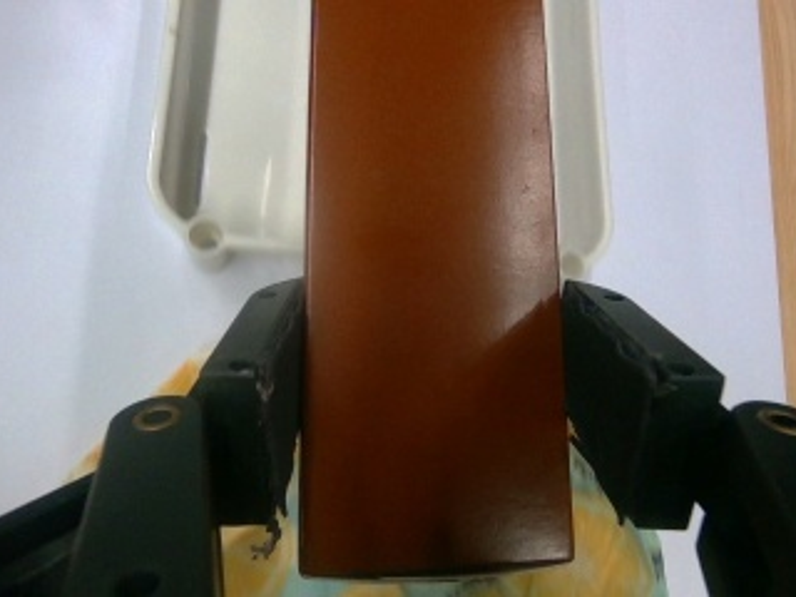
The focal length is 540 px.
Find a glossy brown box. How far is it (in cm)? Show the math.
Location: (431, 287)
Edge pixels: (309, 289), (558, 289)
Apparent span = 558 - 309 = 249 px
Physical span: about 4.0 cm
Distance = focal length * physical span / apparent span = 540 * 4.0 / 249 = 8.7 cm
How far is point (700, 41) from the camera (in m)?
0.342
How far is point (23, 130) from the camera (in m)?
0.231
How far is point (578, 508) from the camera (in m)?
0.222
